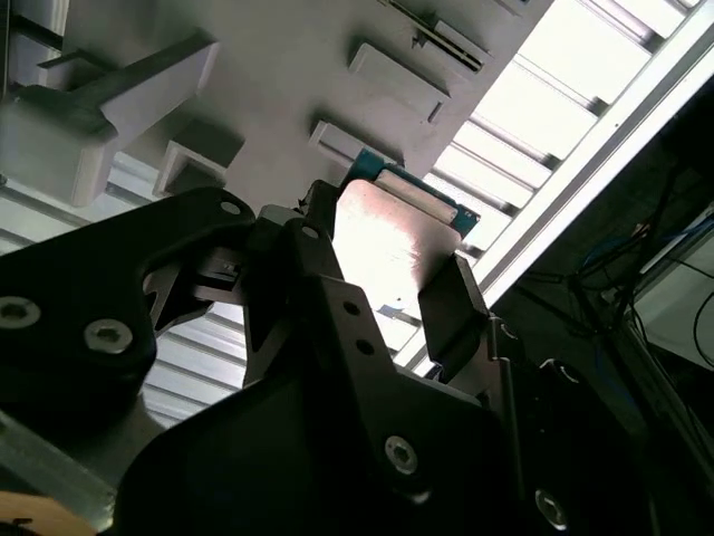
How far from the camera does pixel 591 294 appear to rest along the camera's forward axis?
4.282 ft

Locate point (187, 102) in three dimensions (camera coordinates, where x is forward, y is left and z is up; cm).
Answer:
(25.9, 9.9, 9.6)

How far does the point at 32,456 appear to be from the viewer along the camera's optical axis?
0.057 meters

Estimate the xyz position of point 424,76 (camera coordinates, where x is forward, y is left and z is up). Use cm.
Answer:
(24.5, -3.8, 10.4)

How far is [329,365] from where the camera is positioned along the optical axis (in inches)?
3.04

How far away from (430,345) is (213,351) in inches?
11.72

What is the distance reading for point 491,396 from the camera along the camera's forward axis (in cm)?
9.5

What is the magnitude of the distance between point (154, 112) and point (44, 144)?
0.072m

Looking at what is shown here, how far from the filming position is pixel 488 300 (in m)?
0.347

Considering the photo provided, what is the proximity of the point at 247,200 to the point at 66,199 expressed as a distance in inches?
6.16

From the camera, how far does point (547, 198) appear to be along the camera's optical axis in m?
0.294

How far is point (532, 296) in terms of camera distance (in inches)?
45.31

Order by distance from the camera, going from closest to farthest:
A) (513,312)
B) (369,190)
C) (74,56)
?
1. (369,190)
2. (74,56)
3. (513,312)

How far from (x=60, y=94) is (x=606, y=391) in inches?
75.42

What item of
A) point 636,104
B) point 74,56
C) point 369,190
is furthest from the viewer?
point 636,104

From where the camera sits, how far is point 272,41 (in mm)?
239

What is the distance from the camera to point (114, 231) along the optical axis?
84 mm

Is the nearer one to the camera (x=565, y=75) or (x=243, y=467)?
(x=243, y=467)

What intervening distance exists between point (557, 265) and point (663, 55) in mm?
1176

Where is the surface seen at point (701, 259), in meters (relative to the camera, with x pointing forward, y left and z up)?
(1.135, -0.898, 0.013)

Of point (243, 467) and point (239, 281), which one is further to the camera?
point (239, 281)

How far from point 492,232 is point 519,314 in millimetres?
1223
